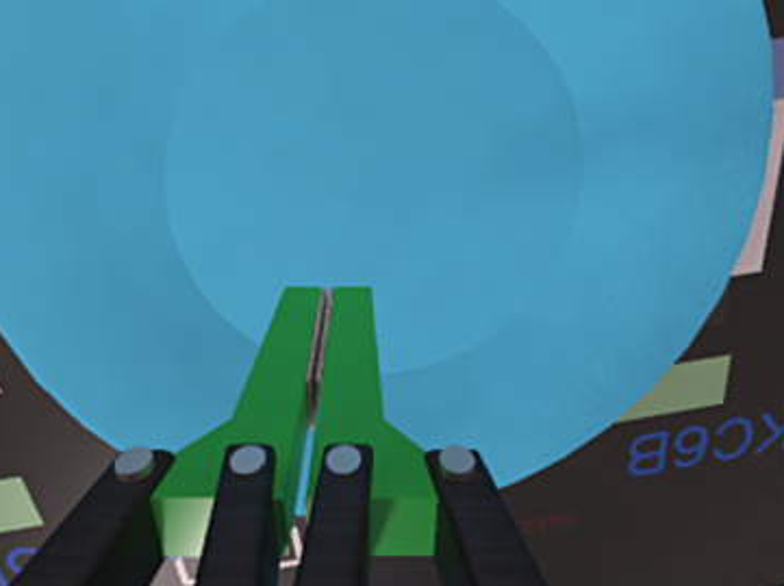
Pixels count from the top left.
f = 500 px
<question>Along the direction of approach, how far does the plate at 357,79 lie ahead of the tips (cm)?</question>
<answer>Along the gripper's pointing direction, the plate at 357,79 lies ahead of the fingertips by 6.1 cm.</answer>
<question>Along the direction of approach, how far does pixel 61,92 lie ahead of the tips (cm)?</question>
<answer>Along the gripper's pointing direction, pixel 61,92 lies ahead of the fingertips by 4.2 cm.</answer>
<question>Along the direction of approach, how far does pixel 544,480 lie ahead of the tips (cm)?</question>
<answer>Along the gripper's pointing direction, pixel 544,480 lies ahead of the fingertips by 6.5 cm.</answer>
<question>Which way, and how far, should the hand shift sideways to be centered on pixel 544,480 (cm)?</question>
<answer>With respect to the gripper tips, the lateral displacement of pixel 544,480 is 8.9 cm right.</answer>
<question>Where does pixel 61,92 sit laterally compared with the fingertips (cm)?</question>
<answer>The left/right displacement of pixel 61,92 relative to the tool tip is 7.5 cm left.</answer>
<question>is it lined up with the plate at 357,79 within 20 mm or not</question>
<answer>no</answer>
